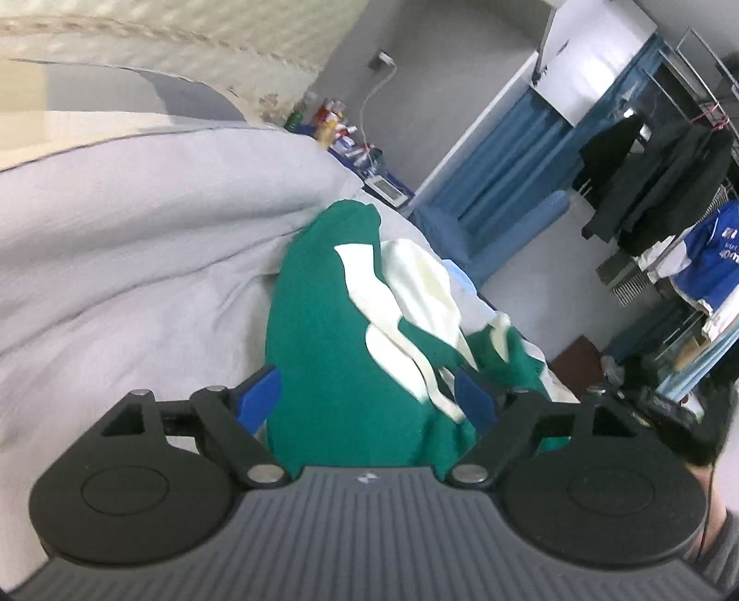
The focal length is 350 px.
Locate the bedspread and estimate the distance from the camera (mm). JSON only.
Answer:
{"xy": [138, 241], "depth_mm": 278}

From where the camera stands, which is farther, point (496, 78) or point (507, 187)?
point (507, 187)

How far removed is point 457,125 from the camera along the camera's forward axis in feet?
3.851

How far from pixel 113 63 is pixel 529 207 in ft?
6.738

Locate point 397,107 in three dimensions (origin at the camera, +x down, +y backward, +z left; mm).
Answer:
(-719, -1216, -117)

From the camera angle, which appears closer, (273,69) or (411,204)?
(273,69)

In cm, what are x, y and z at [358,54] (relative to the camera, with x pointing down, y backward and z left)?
(-81.9, -99.1, 3.3)

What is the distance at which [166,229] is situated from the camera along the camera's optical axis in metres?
0.306

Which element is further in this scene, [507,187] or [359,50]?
[507,187]

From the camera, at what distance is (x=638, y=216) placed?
100.5 centimetres

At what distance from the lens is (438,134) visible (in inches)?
47.71

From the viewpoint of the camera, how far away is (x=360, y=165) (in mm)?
1158

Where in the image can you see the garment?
(333, 351)

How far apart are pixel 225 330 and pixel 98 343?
0.435 feet

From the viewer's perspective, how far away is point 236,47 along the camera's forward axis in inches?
22.17

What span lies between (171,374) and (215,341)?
2.45 inches

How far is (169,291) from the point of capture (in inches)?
11.79

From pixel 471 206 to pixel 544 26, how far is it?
1332 millimetres

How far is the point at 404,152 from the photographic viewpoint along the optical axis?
1281 millimetres
